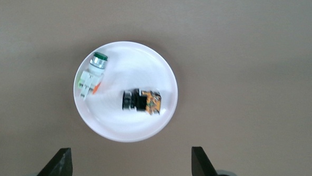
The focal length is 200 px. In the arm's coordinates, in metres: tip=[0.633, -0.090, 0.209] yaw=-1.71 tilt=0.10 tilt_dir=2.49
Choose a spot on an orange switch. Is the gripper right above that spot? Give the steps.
Orange switch: at (141, 101)
Spot straight below the gripper: (143, 85)
Offset right in the picture ≈ -0.002 m
Offset up in the picture ≈ -0.021 m
Picture right, in the arm's axes = (cos(yaw), sin(yaw)) = (cos(-1.71), sin(-1.71)) = (-0.139, -0.990)
Picture up, in the arm's axes = (-sin(yaw), cos(yaw)) = (0.990, -0.139)
Move = offset right · picture right + offset up · picture up = -0.002 · (-0.139, -0.990) + (-0.021) · (0.990, -0.139) = (-0.021, 0.005) m
Goal = tip + move = (0.633, -0.090) + (-0.021, 0.005) = (0.612, -0.085) m
Distance to move = √((-0.021)² + 0.005²) = 0.022 m
Lined up (within 0.02 m)? 0.022 ≥ 0.02, so no
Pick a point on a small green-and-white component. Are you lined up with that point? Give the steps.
Small green-and-white component: at (91, 75)
Spot straight below the gripper: (143, 85)
Offset right in the picture ≈ -0.084 m
Offset up in the picture ≈ 0.026 m
Picture right, in the arm's axes = (cos(yaw), sin(yaw)) = (cos(-1.71), sin(-1.71)) = (-0.139, -0.990)
Picture up, in the arm's axes = (-sin(yaw), cos(yaw)) = (0.990, -0.139)
Move = offset right · picture right + offset up · picture up = -0.084 · (-0.139, -0.990) + 0.026 · (0.990, -0.139) = (0.037, 0.080) m
Goal = tip + move = (0.633, -0.090) + (0.037, 0.080) = (0.670, -0.010) m
Distance to move = √(0.037² + 0.080²) = 0.088 m
Lined up (within 0.02 m)? 0.088 ≥ 0.02, so no
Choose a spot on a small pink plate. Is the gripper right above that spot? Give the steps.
Small pink plate: at (128, 130)
Spot straight below the gripper: (143, 85)
Offset right in the picture ≈ -0.030 m
Offset up in the picture ≈ -0.089 m
Picture right, in the arm's axes = (cos(yaw), sin(yaw)) = (cos(-1.71), sin(-1.71)) = (-0.139, -0.990)
Picture up, in the arm's axes = (-sin(yaw), cos(yaw)) = (0.990, -0.139)
Move = offset right · picture right + offset up · picture up = -0.030 · (-0.139, -0.990) + (-0.089) · (0.990, -0.139) = (-0.084, 0.042) m
Goal = tip + move = (0.633, -0.090) + (-0.084, 0.042) = (0.549, -0.048) m
Distance to move = √((-0.084)² + 0.042²) = 0.094 m
Lined up (within 0.02 m)? 0.094 ≥ 0.02, so no
